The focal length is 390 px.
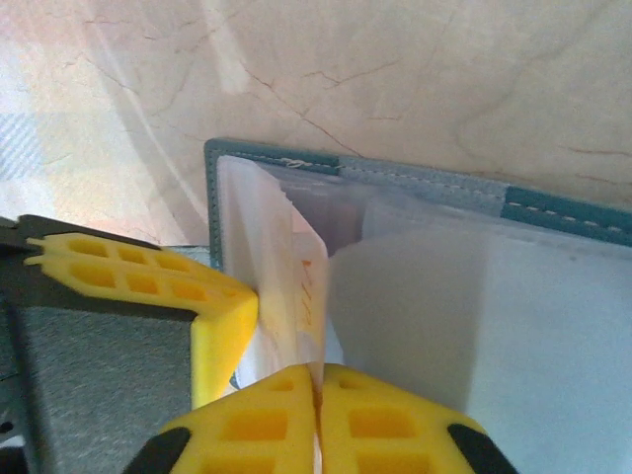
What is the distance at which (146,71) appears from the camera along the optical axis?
0.154m

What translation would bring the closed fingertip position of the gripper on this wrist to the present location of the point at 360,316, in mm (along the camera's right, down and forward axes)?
(12, -14, 10)

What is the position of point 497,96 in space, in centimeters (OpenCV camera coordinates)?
(3.4, -2.6, 7.1)

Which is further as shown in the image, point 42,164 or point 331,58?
point 42,164

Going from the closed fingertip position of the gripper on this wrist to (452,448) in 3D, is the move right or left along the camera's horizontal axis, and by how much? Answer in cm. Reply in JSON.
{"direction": "right", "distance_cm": 1.9}

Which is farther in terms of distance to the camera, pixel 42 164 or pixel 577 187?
pixel 42 164

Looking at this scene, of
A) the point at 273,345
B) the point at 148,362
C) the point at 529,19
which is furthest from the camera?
the point at 273,345

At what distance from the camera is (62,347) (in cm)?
7.7

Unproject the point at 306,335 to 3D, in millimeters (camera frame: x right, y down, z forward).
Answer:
(-1, 25, 101)

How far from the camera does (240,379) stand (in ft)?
0.506

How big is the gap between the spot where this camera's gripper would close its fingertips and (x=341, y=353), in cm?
2.0

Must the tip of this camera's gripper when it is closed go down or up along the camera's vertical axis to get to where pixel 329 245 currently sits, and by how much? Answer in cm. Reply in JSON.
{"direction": "up", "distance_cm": 3.3}

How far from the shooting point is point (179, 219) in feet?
0.550

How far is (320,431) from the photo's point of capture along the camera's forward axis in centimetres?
6.3

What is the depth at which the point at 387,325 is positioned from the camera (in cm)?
9.8

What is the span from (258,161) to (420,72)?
0.183 feet

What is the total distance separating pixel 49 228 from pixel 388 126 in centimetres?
9.6

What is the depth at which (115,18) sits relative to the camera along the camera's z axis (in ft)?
0.525

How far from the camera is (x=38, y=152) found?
29.4 centimetres

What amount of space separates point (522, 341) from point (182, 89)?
13.3cm

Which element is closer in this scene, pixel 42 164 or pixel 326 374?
pixel 326 374

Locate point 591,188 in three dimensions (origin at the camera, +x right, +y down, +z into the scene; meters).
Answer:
(0.047, -0.009, 0.065)

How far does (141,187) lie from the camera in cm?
18.5

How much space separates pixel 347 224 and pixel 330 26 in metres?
0.048

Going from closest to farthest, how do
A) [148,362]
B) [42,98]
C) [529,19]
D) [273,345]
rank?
[529,19] → [148,362] → [273,345] → [42,98]

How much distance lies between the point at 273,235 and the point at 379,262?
3.4 cm

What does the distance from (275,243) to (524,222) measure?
0.211 feet
